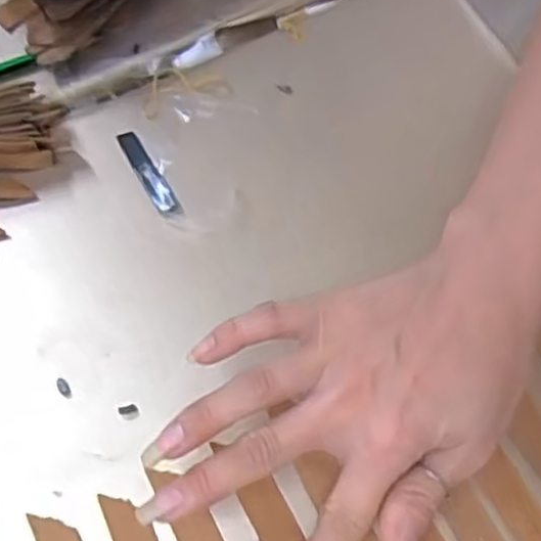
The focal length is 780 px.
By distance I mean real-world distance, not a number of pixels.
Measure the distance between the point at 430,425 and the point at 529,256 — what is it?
3.02 inches

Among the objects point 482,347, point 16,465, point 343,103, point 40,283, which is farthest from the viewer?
point 343,103

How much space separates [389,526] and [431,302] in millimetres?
87

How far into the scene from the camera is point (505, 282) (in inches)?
11.82

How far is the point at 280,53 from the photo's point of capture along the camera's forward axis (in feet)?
1.420

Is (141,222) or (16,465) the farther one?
(141,222)

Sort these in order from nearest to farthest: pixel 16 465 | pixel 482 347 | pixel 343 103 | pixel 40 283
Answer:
pixel 482 347, pixel 16 465, pixel 40 283, pixel 343 103

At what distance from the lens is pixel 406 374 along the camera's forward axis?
290mm

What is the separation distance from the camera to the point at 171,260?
37.8 centimetres

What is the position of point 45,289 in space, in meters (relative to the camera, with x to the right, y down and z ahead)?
(-0.108, 0.010, 0.372)

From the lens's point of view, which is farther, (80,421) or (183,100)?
(183,100)

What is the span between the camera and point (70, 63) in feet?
1.381

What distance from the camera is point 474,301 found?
30.0 centimetres

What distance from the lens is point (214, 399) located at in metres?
0.293

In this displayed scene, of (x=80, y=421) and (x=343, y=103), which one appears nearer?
(x=80, y=421)

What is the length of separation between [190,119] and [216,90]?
23mm

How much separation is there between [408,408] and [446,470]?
34mm

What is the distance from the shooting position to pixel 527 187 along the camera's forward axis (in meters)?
0.310

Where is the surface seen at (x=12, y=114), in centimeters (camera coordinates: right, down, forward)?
(-12.9, -7.8, 39.3)

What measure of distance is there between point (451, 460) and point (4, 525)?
0.185 meters

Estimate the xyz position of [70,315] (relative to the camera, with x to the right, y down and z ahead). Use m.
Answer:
(-0.094, 0.022, 0.365)

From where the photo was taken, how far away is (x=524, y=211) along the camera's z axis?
30.6cm

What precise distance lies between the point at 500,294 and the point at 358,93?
0.159 metres
